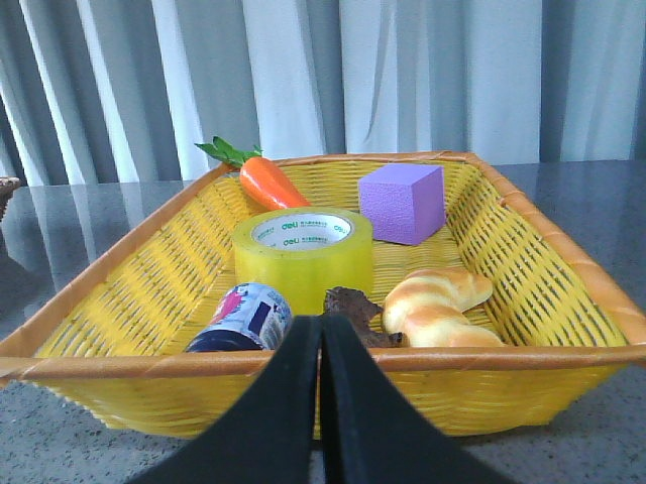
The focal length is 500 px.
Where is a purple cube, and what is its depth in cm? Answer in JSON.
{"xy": [403, 204], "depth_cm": 45.2}
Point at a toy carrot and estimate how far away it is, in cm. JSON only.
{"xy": [272, 182], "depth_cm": 51.3}
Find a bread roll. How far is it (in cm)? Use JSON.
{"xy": [435, 309], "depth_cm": 28.0}
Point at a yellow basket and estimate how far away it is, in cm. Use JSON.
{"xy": [526, 357], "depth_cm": 18.9}
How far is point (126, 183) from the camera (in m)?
0.81
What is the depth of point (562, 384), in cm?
20.7
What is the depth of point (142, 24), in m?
0.75
